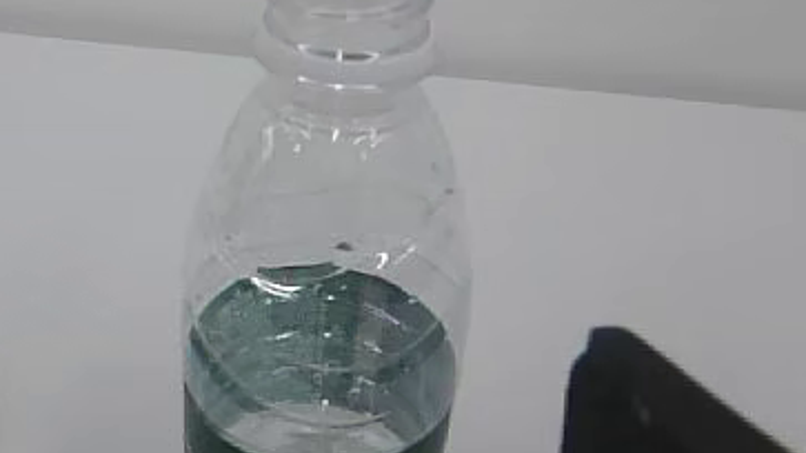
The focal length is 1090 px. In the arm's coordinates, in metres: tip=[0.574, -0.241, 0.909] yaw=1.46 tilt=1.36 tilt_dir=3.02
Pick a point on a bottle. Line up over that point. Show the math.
Bottle: pixel (327, 403)
Where the gripper would land: below the picture
Gap right in the picture ≈ 0.017 m
Gap up in the picture ≈ 0.055 m
Picture right, in the arm's axes = (cos(yaw), sin(yaw)) = (cos(1.46), sin(1.46)) = (0.111, 0.994)
Picture up, in the arm's axes = (-sin(yaw), cos(yaw)) = (-0.994, 0.111)
Move = gap right × picture right + gap up × picture up = 0.017 × (0.111, 0.994) + 0.055 × (-0.994, 0.111) = (-0.053, 0.023) m
New position = tip + move = (0.574, -0.241) + (-0.053, 0.023) = (0.521, -0.218) m
Distance to move = √((-0.053)² + 0.023²) = 0.058 m
Lined up before moving (within 0.02 m)? 0.058 ≥ 0.02, so no
